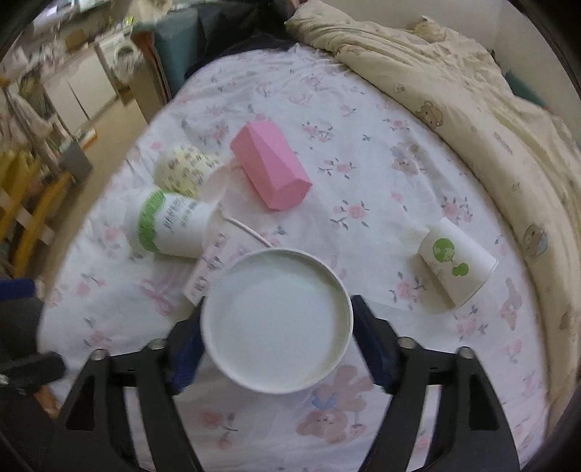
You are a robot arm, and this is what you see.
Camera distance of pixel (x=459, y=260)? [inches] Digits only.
6.4
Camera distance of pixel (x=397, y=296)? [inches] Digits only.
7.9
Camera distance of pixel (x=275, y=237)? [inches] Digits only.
9.2
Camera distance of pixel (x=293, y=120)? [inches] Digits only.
13.0
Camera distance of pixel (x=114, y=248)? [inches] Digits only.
8.7
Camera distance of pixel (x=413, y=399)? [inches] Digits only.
1.7
